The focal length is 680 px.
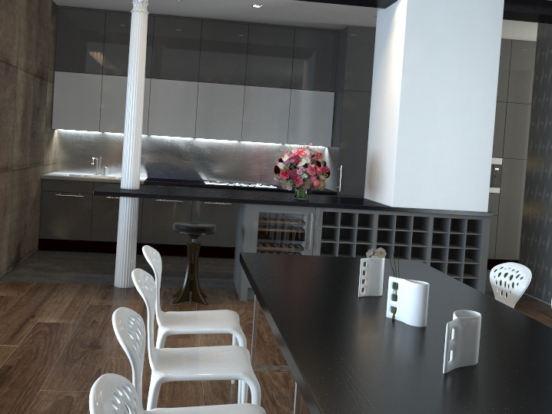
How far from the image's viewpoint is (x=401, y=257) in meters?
6.57

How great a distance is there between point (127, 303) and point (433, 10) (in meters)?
3.81

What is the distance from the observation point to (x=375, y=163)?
273 inches

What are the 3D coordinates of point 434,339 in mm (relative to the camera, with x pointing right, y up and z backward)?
(606, -503, -2637)

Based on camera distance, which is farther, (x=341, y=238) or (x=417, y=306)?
(x=341, y=238)

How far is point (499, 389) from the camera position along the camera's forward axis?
212 centimetres

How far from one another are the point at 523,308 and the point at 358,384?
17.1ft

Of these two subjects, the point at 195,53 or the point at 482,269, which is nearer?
the point at 482,269

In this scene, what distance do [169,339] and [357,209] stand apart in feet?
7.38

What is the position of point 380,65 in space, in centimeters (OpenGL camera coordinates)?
(107, 144, -691)

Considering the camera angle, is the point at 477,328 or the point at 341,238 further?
the point at 341,238

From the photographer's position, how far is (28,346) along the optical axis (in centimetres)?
453

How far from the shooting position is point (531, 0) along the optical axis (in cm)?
662

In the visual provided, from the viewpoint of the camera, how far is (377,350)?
7.98ft

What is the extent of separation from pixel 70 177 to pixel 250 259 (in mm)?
4626

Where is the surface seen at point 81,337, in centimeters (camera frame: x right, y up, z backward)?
(-137, -92, -482)

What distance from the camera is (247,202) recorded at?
20.2 ft

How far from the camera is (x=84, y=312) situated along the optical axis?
548 cm

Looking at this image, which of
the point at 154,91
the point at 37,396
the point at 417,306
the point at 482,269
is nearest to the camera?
the point at 417,306

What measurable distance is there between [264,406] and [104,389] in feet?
7.51

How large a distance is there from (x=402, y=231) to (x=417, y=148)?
869 mm

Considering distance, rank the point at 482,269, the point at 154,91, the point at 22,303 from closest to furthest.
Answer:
1. the point at 22,303
2. the point at 482,269
3. the point at 154,91

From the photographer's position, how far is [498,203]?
8872 millimetres
